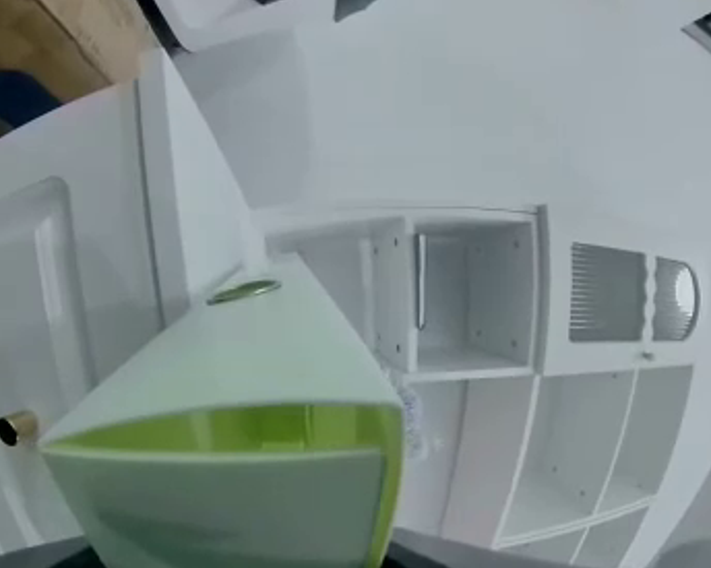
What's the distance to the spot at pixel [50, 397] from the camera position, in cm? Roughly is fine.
12 cm
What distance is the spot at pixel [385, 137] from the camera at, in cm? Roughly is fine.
79 cm
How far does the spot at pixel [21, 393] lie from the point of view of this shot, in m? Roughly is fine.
0.11 m
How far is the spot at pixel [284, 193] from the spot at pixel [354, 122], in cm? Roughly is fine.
25 cm
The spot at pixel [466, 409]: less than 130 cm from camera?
Yes
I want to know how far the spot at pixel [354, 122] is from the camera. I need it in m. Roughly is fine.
0.78 m
